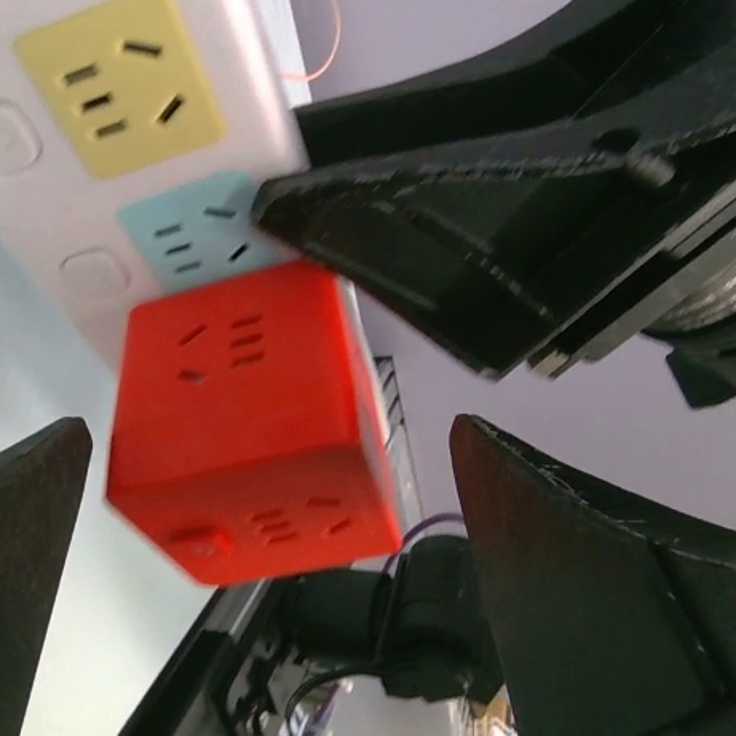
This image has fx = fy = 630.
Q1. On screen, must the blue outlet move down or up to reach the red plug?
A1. down

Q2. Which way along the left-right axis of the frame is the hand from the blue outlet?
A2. right

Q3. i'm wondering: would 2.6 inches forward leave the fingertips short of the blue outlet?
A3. Nope

